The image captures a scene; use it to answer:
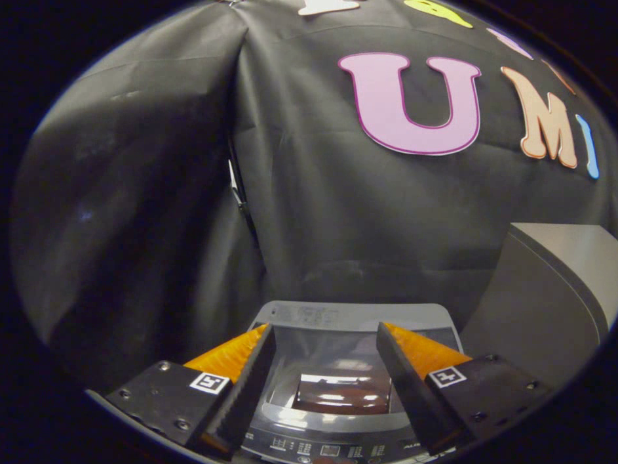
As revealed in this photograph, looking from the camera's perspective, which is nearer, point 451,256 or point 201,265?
point 451,256

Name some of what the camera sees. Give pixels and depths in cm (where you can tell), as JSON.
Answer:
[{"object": "washing machine", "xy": [329, 384]}, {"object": "grey box", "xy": [548, 293]}, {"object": "black booth wall", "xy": [329, 214], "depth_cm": 31.0}]

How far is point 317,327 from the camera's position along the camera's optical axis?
302 millimetres

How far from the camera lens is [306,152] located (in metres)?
0.278

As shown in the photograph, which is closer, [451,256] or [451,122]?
[451,122]

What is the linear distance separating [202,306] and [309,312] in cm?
21.4

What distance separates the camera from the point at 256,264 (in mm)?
432

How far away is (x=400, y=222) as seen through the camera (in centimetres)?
29.0

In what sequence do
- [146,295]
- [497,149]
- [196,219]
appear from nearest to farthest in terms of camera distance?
[497,149], [146,295], [196,219]

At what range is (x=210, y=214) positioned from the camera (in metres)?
0.371

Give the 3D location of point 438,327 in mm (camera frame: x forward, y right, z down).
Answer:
(254, 196, 167)

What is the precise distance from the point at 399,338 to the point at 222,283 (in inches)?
14.21

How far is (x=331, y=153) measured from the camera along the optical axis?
271 mm

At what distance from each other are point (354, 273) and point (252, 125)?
1.043ft

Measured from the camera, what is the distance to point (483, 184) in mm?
229

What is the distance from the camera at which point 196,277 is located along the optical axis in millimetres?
360

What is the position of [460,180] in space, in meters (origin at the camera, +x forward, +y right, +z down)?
(0.239, 0.209, -0.086)

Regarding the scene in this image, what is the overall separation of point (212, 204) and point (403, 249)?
0.342 meters
